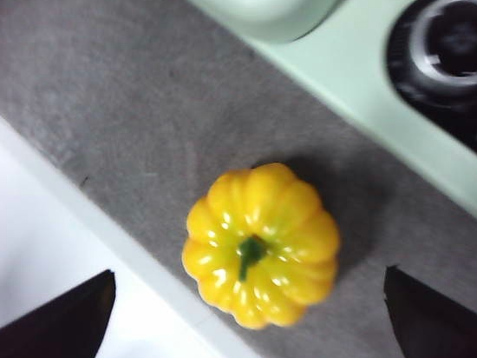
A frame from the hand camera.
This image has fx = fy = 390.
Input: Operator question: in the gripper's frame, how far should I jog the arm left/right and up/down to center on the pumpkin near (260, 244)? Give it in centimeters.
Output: right: 0.4 centimeters / down: 2.0 centimeters
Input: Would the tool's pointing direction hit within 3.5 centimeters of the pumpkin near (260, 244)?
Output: yes
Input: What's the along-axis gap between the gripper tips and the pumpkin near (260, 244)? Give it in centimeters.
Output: approx. 5.9 centimeters
